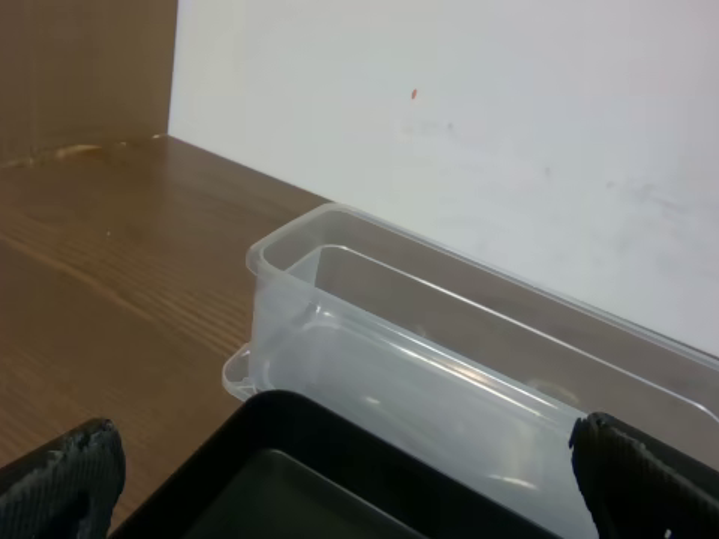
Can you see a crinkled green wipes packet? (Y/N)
N

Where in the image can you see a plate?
Can't see any plate

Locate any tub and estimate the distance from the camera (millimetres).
(462, 376), 255 mm

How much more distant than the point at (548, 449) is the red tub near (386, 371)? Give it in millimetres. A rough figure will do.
No red tub visible

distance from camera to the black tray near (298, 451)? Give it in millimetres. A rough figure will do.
292 mm

